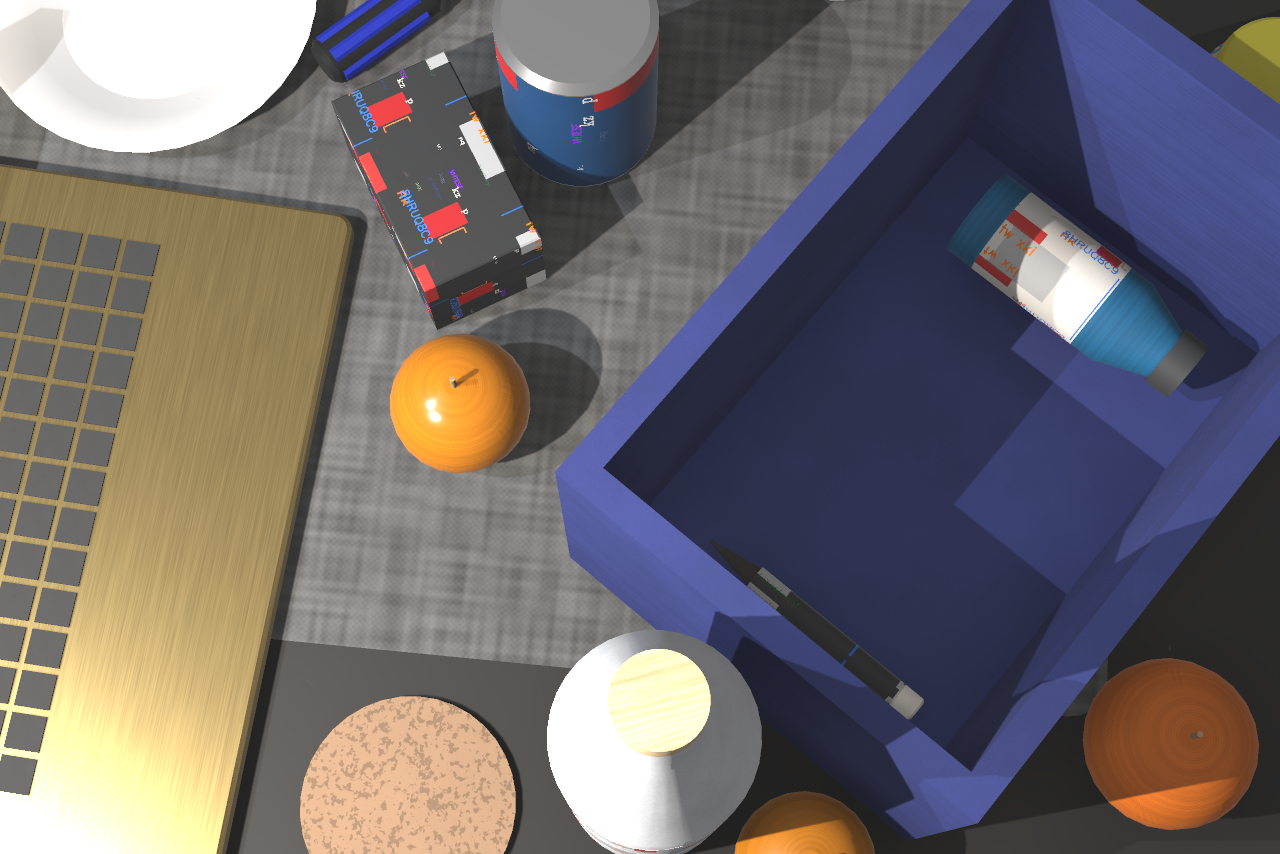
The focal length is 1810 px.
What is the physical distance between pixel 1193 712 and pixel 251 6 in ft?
1.85

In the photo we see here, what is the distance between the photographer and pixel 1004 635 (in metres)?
0.83

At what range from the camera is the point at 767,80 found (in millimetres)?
906

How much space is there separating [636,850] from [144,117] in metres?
0.45

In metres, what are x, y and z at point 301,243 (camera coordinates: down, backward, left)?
(-0.088, -0.870, 0.163)

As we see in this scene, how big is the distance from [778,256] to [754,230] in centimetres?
18.7

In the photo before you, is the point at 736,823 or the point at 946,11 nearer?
the point at 736,823

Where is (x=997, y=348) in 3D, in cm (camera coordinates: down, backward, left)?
(-3.8, -86.7, -17.2)

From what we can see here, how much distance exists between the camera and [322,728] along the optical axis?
82.3cm

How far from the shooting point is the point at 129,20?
909mm

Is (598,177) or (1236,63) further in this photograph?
(598,177)

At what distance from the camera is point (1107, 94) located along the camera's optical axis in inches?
30.55

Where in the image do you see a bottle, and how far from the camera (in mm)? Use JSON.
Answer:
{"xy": [1074, 285], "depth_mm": 830}

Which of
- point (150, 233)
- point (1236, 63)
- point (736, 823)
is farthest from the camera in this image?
point (150, 233)

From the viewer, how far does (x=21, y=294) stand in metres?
0.86

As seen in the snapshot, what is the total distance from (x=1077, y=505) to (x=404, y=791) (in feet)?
1.11

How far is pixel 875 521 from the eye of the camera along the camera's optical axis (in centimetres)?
84.5

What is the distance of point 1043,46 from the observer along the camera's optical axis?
0.78 metres
